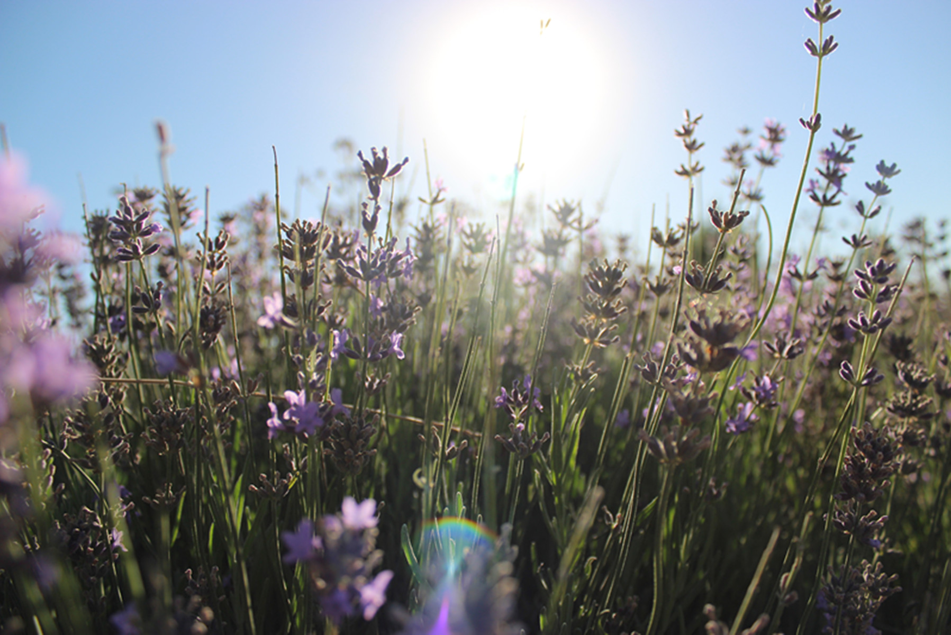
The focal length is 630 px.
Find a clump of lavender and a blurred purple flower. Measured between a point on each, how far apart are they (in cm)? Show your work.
Clump of lavender: at (342, 560), depth ≈ 14.6 cm
Blurred purple flower: at (46, 370), depth ≈ 14.4 cm
Offset across the image ≈ 8.0 cm
Depth offset = 14.6 - 14.4 = 0.2 cm
Total distance = sqrt(offset across the image^2 + depth offset^2) = sqrt(8.0^2 + 0.2^2) = 8.0 cm
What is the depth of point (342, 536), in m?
0.151
